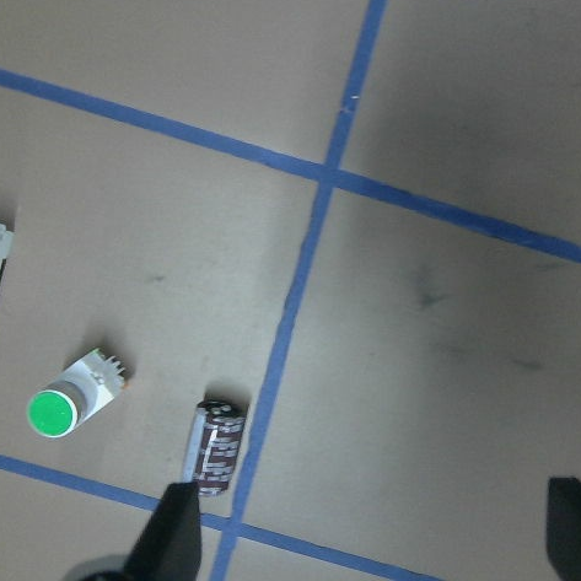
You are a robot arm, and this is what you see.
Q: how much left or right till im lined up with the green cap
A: 16.9 centimetres to the left.
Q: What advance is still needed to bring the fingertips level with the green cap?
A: 16.4 centimetres.
